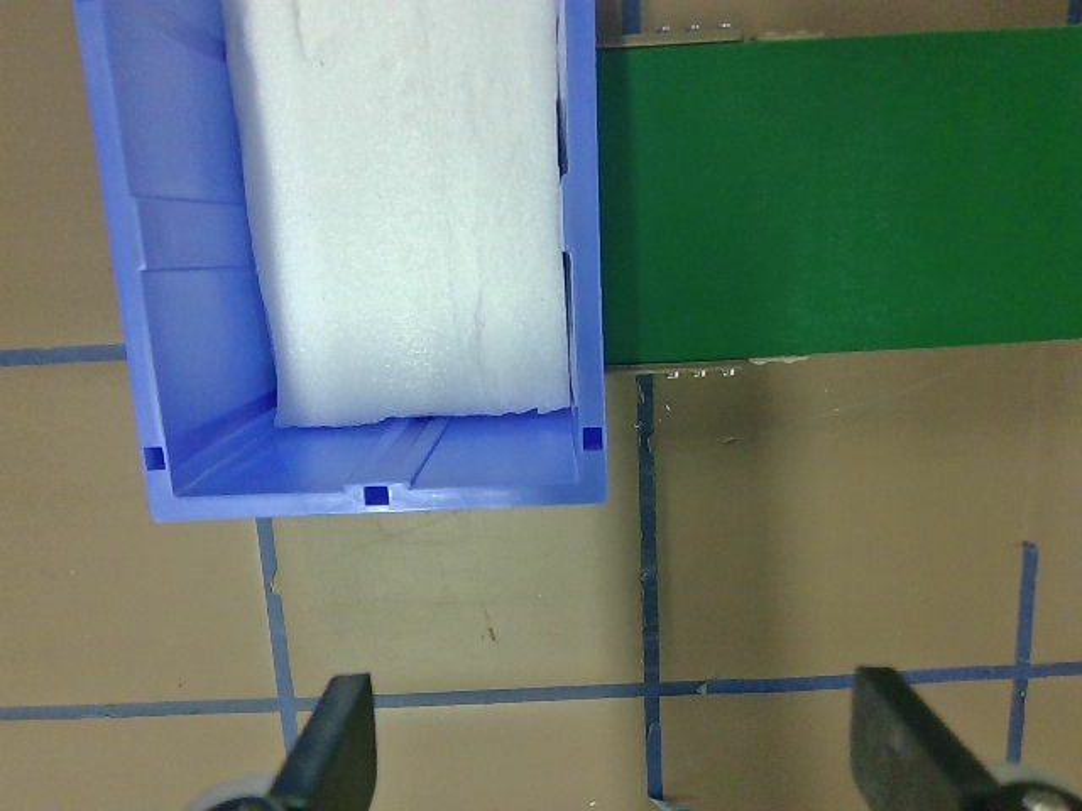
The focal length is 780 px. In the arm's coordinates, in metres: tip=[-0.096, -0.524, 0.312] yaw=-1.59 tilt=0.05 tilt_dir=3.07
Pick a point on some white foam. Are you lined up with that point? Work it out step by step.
White foam: at (396, 119)
Spot straight below the gripper: (578, 474)
Offset right in the picture: about -0.089 m
Offset up in the picture: about 0.168 m
Picture right, in the arm's axes = (cos(yaw), sin(yaw)) = (cos(-1.59), sin(-1.59)) = (-0.019, -1.000)
Picture up, in the arm's axes = (-sin(yaw), cos(yaw)) = (1.000, -0.019)
Move = offset right * picture right + offset up * picture up = -0.089 * (-0.019, -1.000) + 0.168 * (1.000, -0.019) = (0.170, 0.086) m
Goal = tip + move = (-0.096, -0.524) + (0.170, 0.086) = (0.074, -0.438) m
Distance to move = sqrt(0.170^2 + 0.086^2) = 0.191 m
Lined up (within 0.02 m)? 0.191 >= 0.02, so no
